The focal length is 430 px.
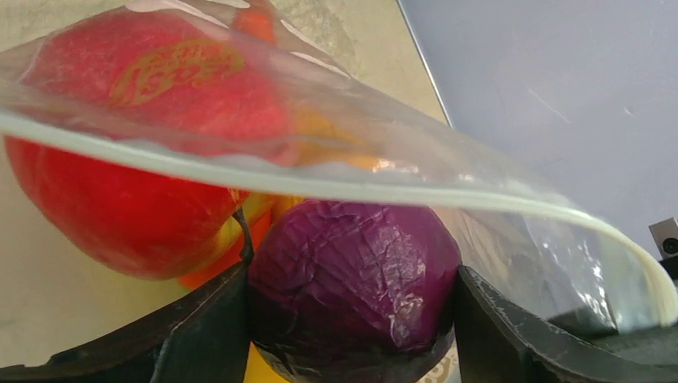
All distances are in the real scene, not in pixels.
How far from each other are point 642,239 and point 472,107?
0.259 m

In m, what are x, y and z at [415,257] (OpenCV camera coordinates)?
(0.022, 0.019, 0.122)

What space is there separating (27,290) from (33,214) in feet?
0.120

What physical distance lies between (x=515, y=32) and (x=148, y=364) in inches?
20.00

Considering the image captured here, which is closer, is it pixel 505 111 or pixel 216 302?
pixel 216 302

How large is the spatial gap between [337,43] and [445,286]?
12.69 inches

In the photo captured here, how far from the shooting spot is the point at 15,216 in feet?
0.713

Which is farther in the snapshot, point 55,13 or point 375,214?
point 55,13

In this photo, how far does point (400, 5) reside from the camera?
498mm

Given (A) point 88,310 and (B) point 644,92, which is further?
(B) point 644,92

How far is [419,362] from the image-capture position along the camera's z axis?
12.0 cm

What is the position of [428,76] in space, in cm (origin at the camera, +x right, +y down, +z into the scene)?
(11.1, -14.2, 53.1)

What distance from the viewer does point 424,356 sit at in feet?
0.394

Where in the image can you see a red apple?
(137, 212)

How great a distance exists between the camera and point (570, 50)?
44.9 centimetres

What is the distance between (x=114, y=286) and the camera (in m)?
0.239

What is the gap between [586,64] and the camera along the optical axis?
44.4 cm

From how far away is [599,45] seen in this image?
1.411ft
